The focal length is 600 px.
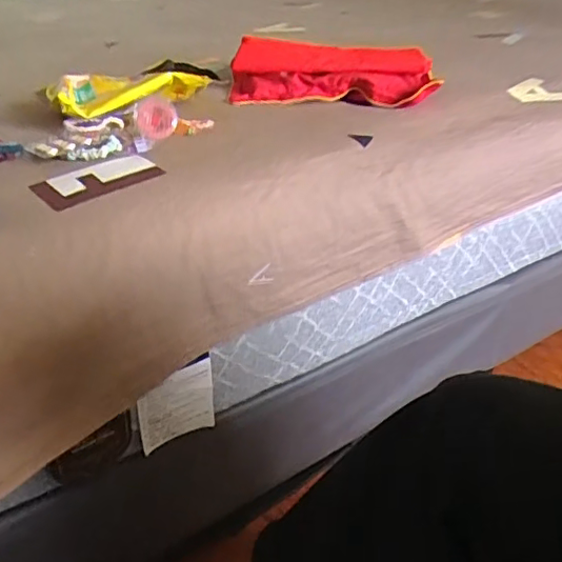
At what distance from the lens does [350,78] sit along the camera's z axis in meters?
0.760

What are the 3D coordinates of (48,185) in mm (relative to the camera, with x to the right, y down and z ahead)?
(-201, -82, 516)

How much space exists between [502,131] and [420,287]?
0.237 meters

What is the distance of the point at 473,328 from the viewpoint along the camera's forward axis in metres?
0.866

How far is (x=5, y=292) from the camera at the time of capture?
43.4 centimetres

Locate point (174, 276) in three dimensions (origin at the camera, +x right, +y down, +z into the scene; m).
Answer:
(-0.092, -0.004, 0.511)

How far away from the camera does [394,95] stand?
0.756 m

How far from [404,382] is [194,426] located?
1.147 feet

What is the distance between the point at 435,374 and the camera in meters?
0.858

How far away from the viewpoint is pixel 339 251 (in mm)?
627

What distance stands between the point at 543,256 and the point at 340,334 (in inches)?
16.70

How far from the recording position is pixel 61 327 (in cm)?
45.8

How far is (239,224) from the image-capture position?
1.815 ft

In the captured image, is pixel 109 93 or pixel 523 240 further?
pixel 523 240

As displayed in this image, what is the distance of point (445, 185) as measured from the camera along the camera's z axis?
69.3cm

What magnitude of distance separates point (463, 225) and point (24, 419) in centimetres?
53.7

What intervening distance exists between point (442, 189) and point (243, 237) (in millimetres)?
269

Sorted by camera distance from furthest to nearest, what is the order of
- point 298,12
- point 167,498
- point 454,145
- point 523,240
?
point 298,12
point 523,240
point 454,145
point 167,498

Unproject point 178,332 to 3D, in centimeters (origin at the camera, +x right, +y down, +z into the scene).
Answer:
(-9.1, 4.5, 52.9)

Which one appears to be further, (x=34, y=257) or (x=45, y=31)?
(x=45, y=31)

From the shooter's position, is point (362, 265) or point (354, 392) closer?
point (362, 265)

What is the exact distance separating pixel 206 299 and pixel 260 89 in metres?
0.341

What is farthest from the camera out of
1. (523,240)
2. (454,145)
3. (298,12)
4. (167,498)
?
(298,12)
